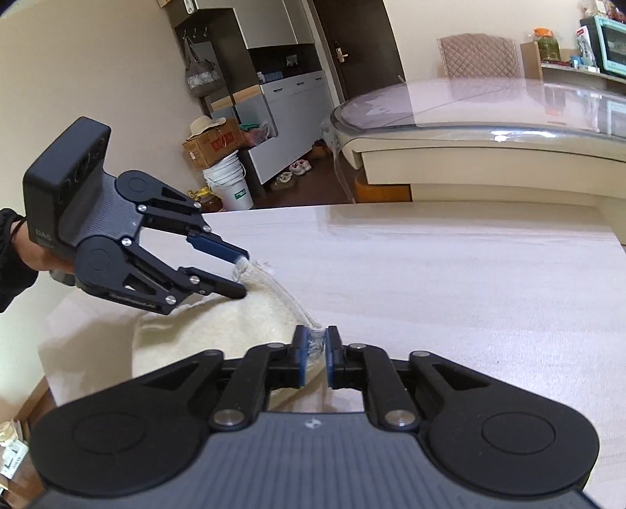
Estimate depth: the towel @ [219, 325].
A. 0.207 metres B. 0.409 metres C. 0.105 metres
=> A
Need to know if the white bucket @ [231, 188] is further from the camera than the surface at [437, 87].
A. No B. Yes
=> B
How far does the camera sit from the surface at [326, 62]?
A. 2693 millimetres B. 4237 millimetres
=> A
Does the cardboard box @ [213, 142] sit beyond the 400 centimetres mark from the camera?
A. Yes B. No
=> B
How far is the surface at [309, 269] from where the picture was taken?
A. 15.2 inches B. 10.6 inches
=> B
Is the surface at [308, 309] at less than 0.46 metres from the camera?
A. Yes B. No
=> A
